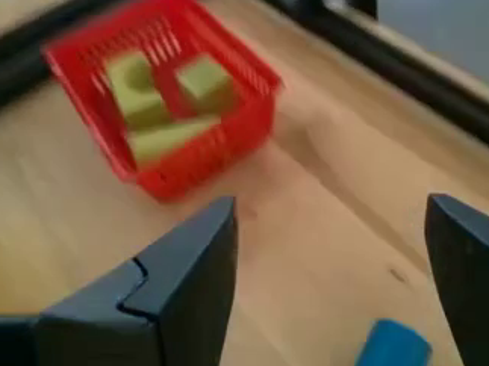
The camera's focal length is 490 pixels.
Left or right of the claw is the blue cylinder?

right

Left or right of the claw is the red tray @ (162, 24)?

left

How far above or below the gripper's pointing line is the blue cylinder in the wrist camera image, in m?

0.126 meters down

What forward distance along the tool axis separates the fingertips from the red tray, in m?

0.315 meters

